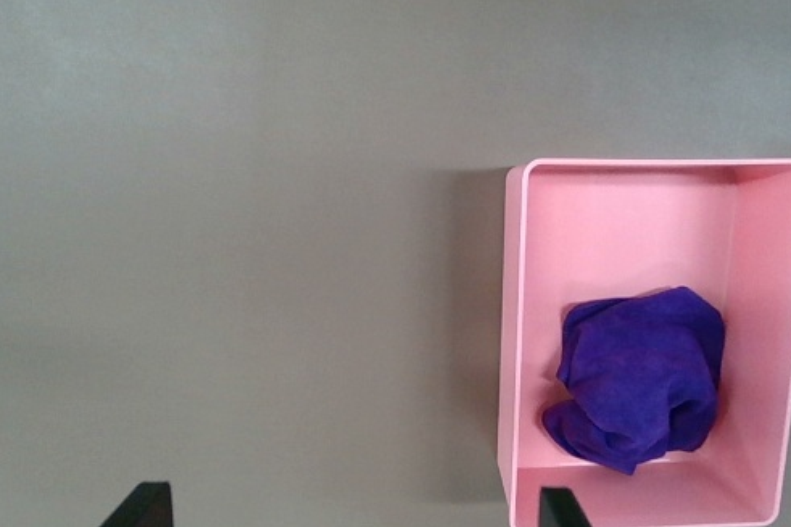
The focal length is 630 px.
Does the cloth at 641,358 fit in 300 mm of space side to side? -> yep
